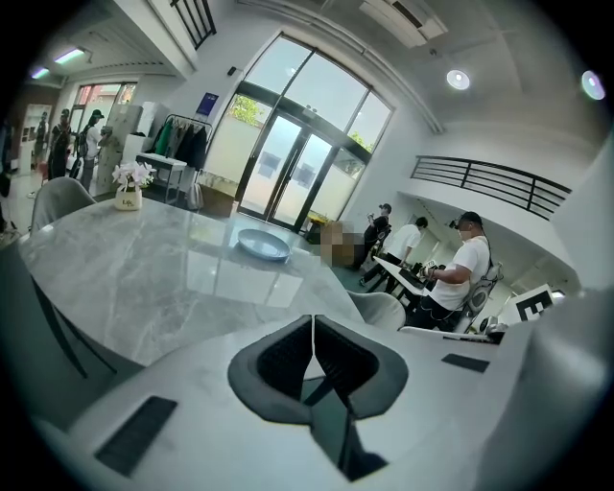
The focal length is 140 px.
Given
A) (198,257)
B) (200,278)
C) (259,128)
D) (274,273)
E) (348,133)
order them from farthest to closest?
(348,133)
(259,128)
(274,273)
(198,257)
(200,278)

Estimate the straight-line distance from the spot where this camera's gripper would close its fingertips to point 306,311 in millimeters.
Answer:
341

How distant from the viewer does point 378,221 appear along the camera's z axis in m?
2.901

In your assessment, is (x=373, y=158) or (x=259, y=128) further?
(x=373, y=158)

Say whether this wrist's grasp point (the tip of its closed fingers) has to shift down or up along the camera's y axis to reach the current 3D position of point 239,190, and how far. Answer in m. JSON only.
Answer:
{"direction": "up", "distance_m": 1.242}

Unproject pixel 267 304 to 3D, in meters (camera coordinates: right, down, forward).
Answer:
(-0.115, 0.162, 0.371)

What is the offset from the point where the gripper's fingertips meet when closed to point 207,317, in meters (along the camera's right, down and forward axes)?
(-0.221, 0.099, 0.139)

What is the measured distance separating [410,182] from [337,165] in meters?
2.163

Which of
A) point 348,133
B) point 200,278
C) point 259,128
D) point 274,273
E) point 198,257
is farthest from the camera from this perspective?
point 348,133

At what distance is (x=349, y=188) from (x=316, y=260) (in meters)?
3.407

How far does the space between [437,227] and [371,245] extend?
15.273ft

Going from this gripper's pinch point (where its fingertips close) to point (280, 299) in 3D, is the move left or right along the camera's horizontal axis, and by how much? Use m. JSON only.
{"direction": "left", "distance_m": 0.094}

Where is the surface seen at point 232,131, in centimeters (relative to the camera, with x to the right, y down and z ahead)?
(-157.0, -232.5, 231.4)

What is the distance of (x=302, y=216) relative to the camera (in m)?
3.556

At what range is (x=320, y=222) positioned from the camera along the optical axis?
3.468 metres

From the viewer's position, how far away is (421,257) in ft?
19.042

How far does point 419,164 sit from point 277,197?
13.522ft

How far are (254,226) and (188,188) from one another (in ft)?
4.788

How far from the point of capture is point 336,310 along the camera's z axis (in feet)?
1.592

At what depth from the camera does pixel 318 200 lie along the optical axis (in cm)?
354.3

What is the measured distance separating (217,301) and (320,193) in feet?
11.538

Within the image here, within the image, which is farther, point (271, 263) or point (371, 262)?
point (371, 262)

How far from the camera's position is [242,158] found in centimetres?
261.3

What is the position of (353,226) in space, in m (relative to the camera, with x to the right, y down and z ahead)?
(1.178, -0.495, 3.774)

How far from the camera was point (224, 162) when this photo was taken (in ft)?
8.307

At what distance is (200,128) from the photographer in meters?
1.755

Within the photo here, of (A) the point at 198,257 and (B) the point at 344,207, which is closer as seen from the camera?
(A) the point at 198,257
